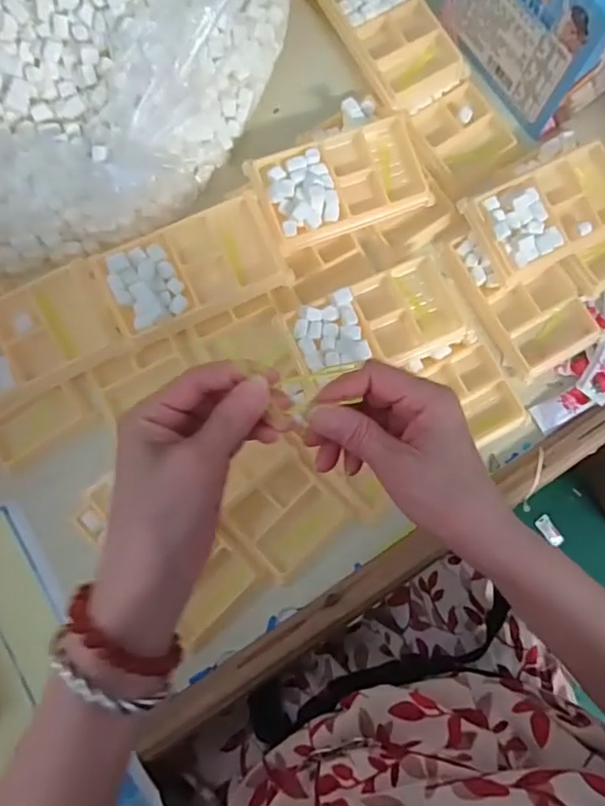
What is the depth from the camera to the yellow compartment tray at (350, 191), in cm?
46.1
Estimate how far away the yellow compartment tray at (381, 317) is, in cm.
44.5
